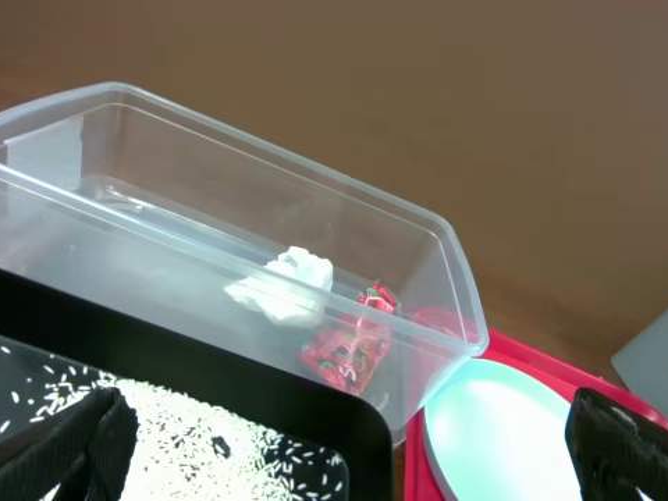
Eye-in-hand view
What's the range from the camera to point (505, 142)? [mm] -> Approximately 560 millimetres.
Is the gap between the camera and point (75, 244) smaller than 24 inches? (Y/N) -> Y
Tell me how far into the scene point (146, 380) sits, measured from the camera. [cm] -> 27.7 centimetres or so.
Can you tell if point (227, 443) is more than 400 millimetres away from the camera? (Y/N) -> N
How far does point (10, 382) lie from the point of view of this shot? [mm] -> It's 248 millimetres away.
